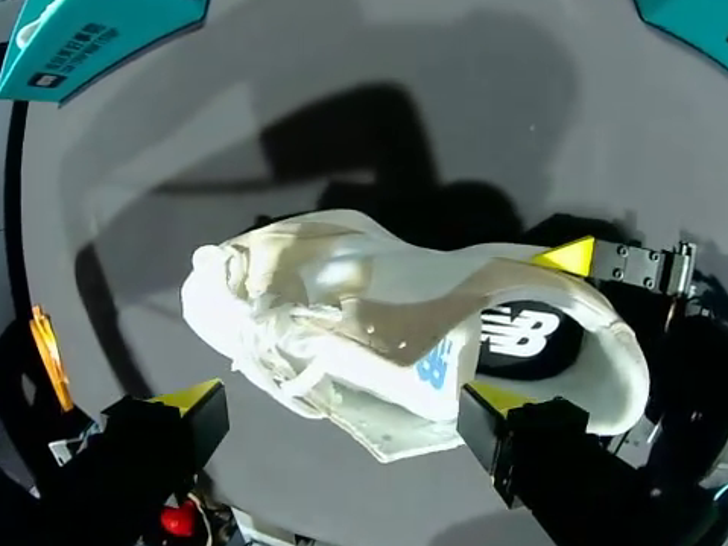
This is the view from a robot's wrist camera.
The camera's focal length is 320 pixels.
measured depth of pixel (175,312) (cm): 29
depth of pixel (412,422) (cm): 13
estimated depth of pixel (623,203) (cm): 17
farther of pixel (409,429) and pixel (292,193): pixel (292,193)
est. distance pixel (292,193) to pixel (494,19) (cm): 20
